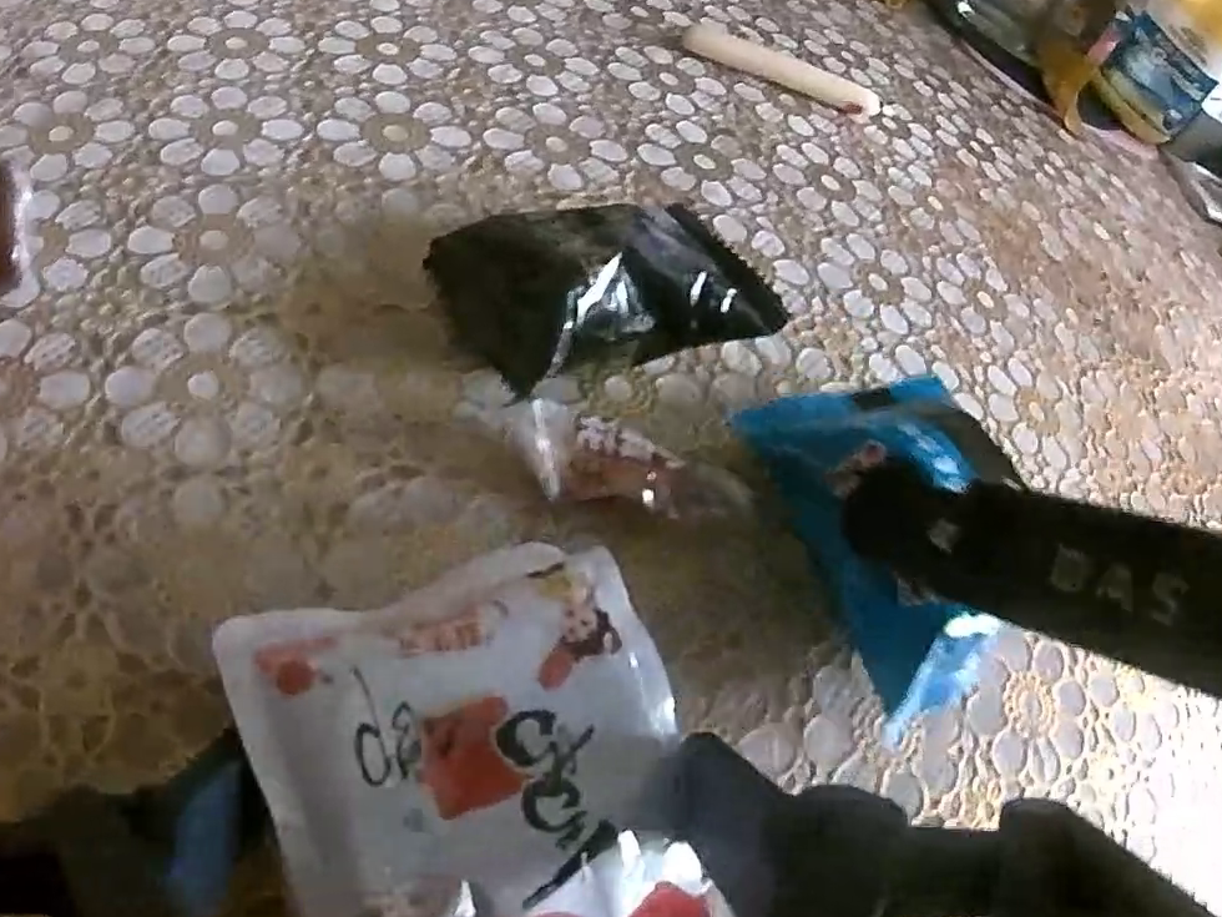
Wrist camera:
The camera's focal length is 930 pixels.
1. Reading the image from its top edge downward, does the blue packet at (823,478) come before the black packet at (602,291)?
No
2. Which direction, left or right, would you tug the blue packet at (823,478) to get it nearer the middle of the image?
Left
